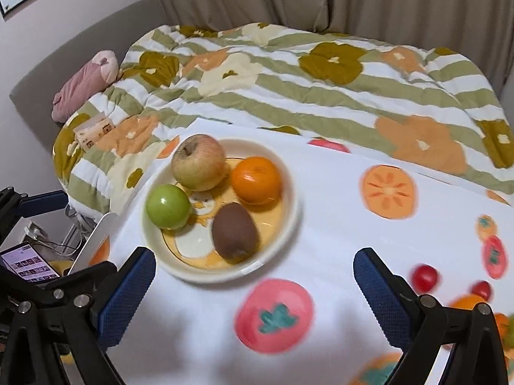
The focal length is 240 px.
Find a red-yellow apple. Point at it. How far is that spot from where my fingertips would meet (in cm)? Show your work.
Where the fingertips would meet: pixel (253, 247), depth ≈ 12.9 cm
Red-yellow apple: pixel (198, 162), depth ≈ 26.7 cm
Ahead = object depth − fingertip depth = 26.7 − 12.9 = 13.8 cm
Right of the fingertips ≈ -6.2 cm
Down from the fingertips ≈ -6.0 cm
Straight-line distance = √(ahead² + right² + down²) = √(13.8² + (-6.2)² + (-6.0)²) = 16.3 cm
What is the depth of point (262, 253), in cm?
22.3
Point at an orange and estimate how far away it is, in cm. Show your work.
Location: (256, 180)
Opposite edges: (230, 180), (281, 180)
Size in pixels = 281 − 230 = 51 px
Physical size ≈ 5.7 cm
Depth = focal length × physical size ÷ size in pixels = 240 × 5.7 ÷ 51 = 26.8 cm
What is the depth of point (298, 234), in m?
0.26
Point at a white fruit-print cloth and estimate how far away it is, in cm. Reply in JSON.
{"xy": [329, 227], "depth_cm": 25.8}
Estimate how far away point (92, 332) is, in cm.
5.1
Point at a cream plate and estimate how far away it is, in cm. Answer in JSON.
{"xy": [292, 204], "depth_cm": 24.8}
